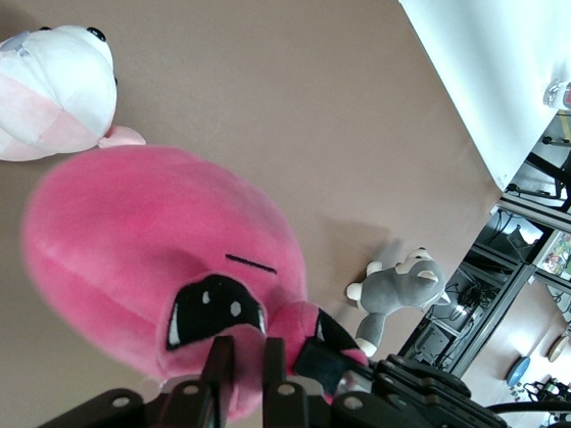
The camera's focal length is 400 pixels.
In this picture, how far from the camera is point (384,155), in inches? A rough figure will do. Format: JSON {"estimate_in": 32}
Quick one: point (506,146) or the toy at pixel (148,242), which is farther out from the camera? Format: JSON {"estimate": "point (506,146)"}
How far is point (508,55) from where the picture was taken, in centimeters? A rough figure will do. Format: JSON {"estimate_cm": 94}
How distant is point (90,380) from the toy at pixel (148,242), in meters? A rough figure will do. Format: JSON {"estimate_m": 0.52}
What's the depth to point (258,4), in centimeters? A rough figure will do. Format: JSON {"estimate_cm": 54}
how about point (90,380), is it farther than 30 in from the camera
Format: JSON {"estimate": false}
